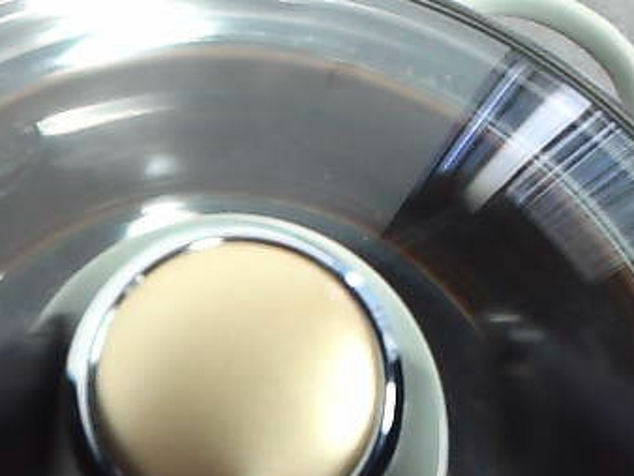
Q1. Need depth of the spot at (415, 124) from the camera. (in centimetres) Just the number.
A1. 22.1

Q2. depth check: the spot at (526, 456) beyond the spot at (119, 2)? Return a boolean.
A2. False

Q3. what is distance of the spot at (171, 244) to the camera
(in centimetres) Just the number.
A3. 12.4

